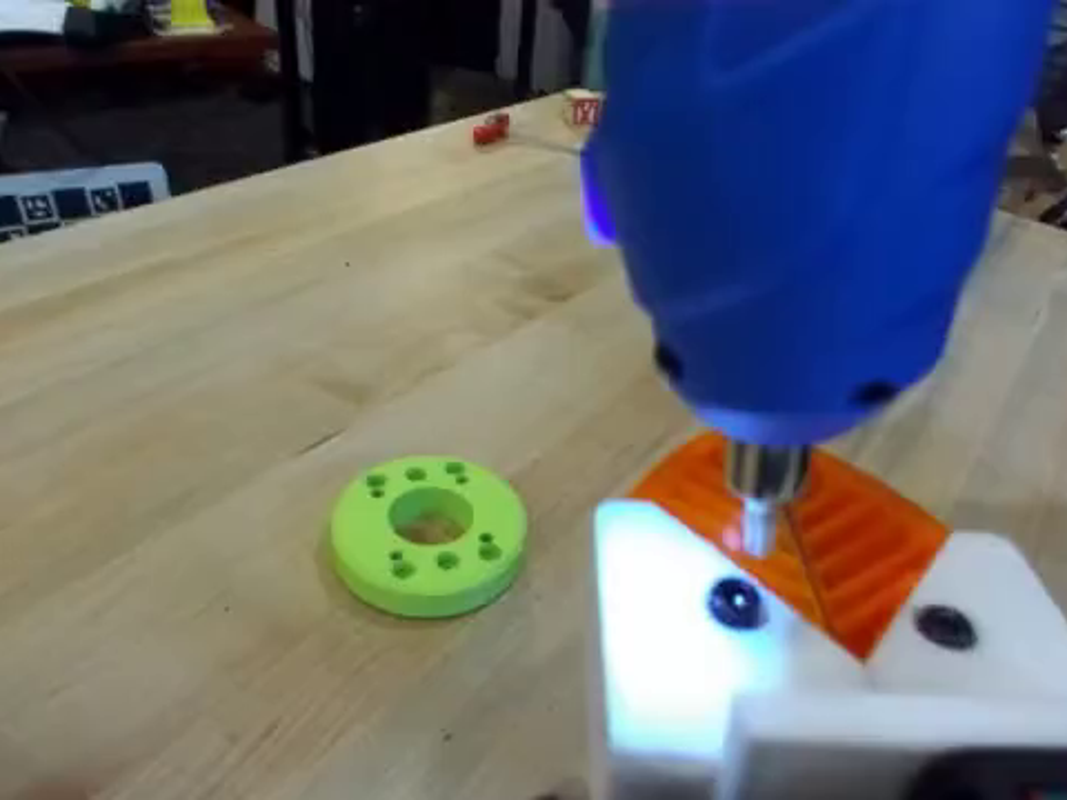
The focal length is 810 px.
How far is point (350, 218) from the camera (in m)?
0.659
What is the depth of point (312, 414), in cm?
45.0
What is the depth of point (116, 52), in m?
1.317
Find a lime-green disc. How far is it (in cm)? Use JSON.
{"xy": [425, 536], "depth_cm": 38.0}
